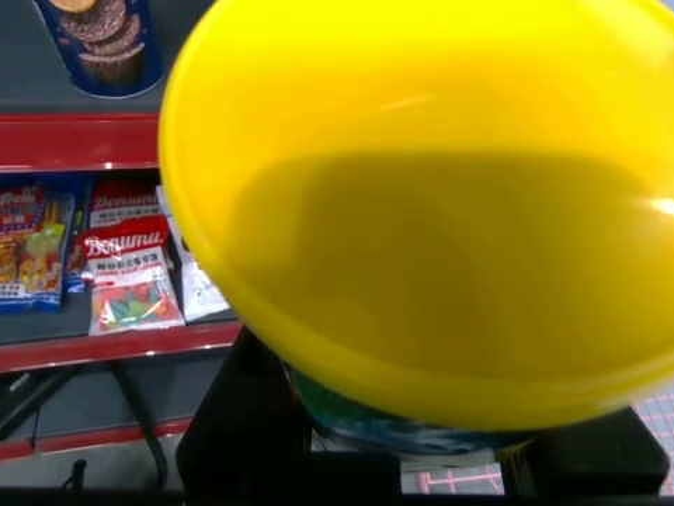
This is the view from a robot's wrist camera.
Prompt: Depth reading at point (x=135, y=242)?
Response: Depth: 69.3 centimetres.

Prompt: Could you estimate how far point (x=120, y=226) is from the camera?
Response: That's 71.6 centimetres.

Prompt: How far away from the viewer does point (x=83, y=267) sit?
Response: That's 69.2 centimetres.

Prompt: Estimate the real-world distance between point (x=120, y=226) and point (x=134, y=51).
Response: 45.1 centimetres or so.

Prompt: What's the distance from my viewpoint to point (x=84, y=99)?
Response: It's roughly 33.7 centimetres from the lens.

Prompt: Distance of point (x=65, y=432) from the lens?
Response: Maybe 97.3 centimetres.

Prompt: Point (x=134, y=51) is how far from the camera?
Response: Estimated at 31.9 centimetres.

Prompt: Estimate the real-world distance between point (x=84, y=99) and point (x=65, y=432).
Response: That's roughly 88.4 centimetres.

